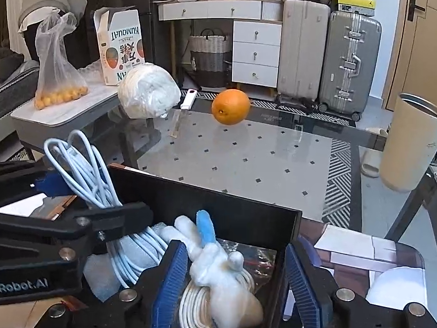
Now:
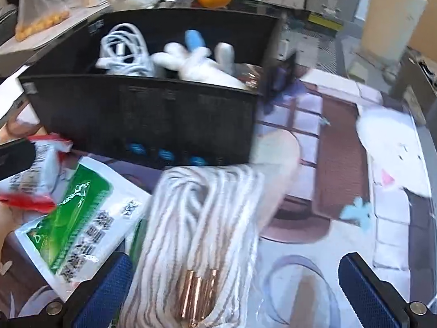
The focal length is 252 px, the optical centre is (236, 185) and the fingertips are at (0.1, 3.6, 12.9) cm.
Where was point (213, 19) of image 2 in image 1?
[225, 202]
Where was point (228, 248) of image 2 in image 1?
out of view
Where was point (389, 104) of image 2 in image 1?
[402, 257]
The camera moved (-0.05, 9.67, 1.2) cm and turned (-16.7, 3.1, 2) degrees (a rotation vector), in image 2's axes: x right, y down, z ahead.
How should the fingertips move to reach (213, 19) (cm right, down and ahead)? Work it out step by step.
In image 1: (225, 202)
Lens distortion: too large to triangulate
Estimated depth ≈ 17.6 cm
Right of the camera ≈ -1.9 cm
Down from the camera ≈ -13.8 cm
From the fingertips = (right, down, depth) − fingertips = (-1.9, -13.8, 17.6) − (0.1, 3.6, 12.9) = (-2.0, -17.4, 4.7) cm
Between the fingers? no
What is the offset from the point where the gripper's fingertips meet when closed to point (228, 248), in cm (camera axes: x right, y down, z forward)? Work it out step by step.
In image 1: out of view, so can't triangulate
Estimated depth ≈ 11.2 cm
Right of the camera = (x − centre x) × depth ÷ focal length = (228 − 236) × 11.2 ÷ 252 = -0.4 cm
Down from the camera = (y − centre y) × depth ÷ focal length = (248 − 185) × 11.2 ÷ 252 = 2.8 cm
From the fingertips = (right, down, depth) − fingertips = (-0.4, 2.8, 11.2) − (0.1, 3.6, 12.9) = (-0.5, -0.8, -1.7) cm
Between the fingers? maybe
